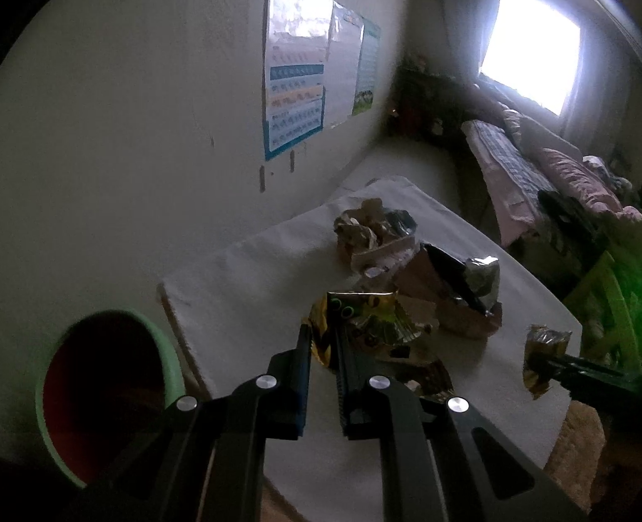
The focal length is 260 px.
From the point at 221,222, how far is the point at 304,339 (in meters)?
0.584

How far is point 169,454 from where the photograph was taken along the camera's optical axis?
0.042 meters

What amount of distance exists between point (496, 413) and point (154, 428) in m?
0.327

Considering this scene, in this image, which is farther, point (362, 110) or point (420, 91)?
point (420, 91)

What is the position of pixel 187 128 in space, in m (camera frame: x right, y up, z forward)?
(-0.259, 0.260, 0.398)

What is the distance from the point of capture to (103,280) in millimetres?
328

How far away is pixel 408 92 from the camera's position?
195.3 cm

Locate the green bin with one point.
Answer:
(110,390)

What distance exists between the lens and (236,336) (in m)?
0.265

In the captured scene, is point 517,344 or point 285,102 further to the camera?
point 285,102

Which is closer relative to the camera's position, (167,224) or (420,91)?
(167,224)

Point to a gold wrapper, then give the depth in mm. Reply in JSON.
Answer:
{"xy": [364, 319], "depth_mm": 117}

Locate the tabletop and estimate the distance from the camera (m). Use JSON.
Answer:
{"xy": [247, 281], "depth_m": 0.321}

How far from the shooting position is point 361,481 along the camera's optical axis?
6.55 inches

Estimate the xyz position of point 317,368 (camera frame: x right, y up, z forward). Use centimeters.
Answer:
(-0.3, -11.2, 24.9)

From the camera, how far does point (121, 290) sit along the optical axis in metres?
0.374

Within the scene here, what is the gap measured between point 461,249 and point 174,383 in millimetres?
458

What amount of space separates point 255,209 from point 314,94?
0.472 meters

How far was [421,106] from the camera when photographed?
199.3cm

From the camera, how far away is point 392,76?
165.0 cm
